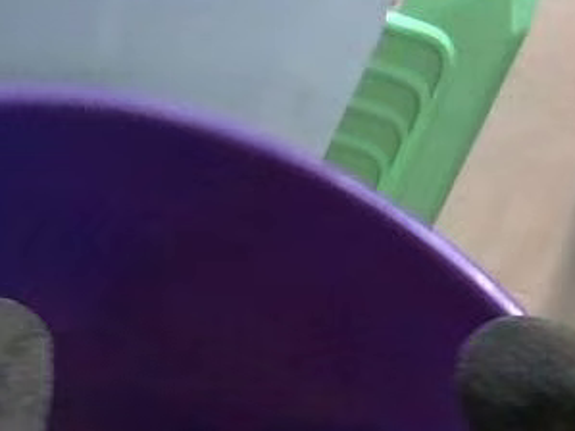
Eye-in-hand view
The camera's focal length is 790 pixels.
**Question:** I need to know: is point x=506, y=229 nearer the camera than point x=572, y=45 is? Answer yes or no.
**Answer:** No.

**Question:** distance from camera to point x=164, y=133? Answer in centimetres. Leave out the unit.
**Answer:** 26.6

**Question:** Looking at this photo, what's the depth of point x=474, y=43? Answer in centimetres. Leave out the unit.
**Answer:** 57.3

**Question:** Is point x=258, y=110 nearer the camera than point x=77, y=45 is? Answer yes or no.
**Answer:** No.

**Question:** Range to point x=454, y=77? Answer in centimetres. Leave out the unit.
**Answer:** 58.5

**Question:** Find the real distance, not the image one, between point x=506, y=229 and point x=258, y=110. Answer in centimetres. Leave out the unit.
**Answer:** 78.1

